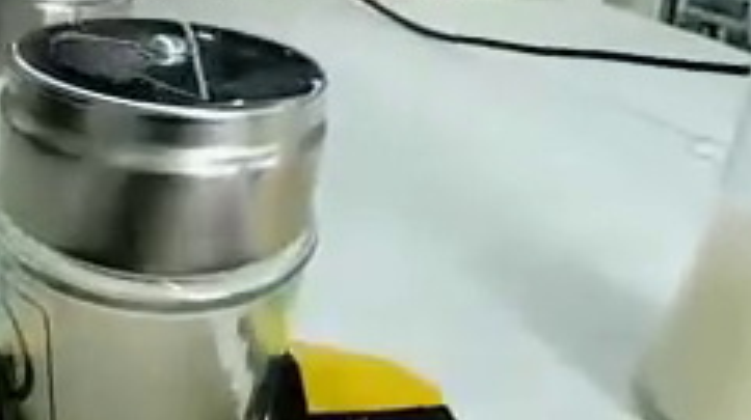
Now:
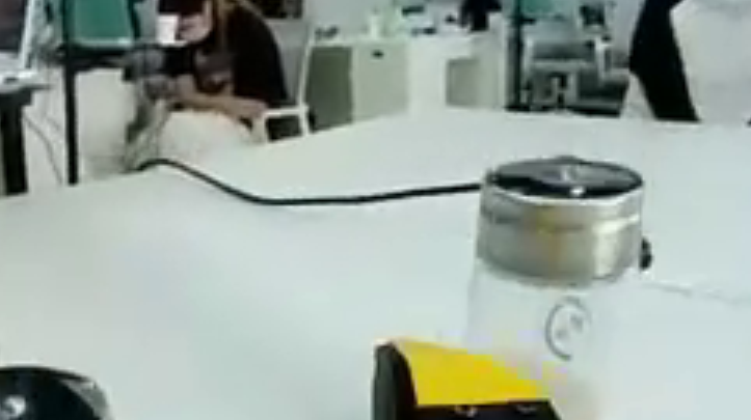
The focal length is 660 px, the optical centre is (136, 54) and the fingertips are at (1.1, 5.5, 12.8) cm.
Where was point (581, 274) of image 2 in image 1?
out of view
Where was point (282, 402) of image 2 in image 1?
[451, 236]
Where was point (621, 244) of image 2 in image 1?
out of view
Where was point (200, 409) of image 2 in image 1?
[372, 215]
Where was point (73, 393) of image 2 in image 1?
[276, 45]
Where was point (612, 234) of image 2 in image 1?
out of view
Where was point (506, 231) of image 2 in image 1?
out of view
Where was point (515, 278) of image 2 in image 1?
out of view
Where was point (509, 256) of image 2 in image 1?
out of view
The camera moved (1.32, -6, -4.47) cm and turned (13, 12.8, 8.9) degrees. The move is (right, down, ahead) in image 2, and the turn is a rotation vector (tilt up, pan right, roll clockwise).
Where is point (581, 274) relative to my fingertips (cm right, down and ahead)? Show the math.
In image 1: out of view, so can't triangulate
Estimated depth ≈ 14.0 cm
Right of the camera ≈ 11.9 cm
Down from the camera ≈ 5.9 cm
From the fingertips = (right, down, depth) - fingertips = (11.9, 5.9, 14.0) - (1.1, 5.5, 12.8) = (10.8, 0.4, 1.2) cm
Would closing now pinch that exact spot? no
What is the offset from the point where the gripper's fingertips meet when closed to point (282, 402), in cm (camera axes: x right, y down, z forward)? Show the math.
In image 1: (451, 236)
Lens distortion: too large to triangulate
Estimated depth ≈ 26.7 cm
Right of the camera ≈ 6.7 cm
Down from the camera ≈ 16.1 cm
From the fingertips = (right, down, depth) - fingertips = (6.7, 16.1, 26.7) - (1.1, 5.5, 12.8) = (5.6, 10.6, 13.9) cm
Would closing now pinch that exact spot? no
